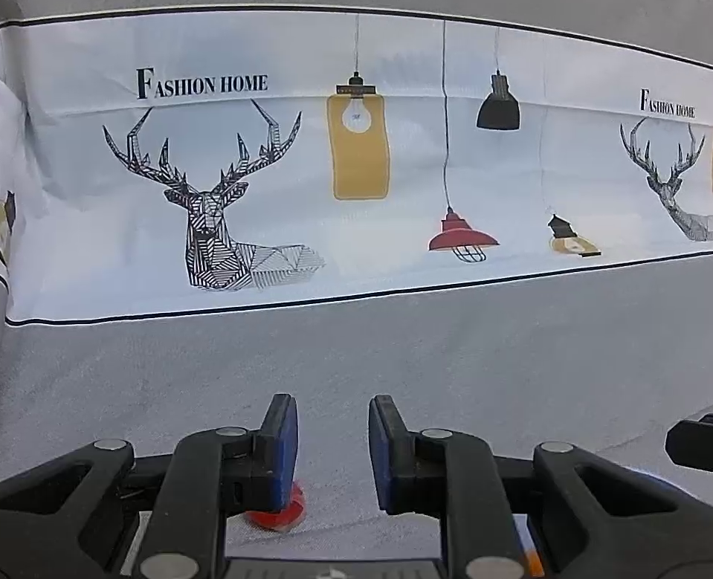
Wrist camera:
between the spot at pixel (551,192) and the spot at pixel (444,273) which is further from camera The spot at pixel (551,192).
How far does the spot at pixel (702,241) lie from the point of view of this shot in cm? 65.8 centimetres.
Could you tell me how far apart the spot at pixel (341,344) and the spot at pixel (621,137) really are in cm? 49.5 centimetres.
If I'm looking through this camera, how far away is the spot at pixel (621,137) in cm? 66.4 centimetres.
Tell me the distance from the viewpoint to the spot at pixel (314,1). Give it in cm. 49.2 centimetres.
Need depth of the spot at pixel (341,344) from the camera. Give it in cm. 43.9 centimetres.
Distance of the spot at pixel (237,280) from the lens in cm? 48.4 centimetres.
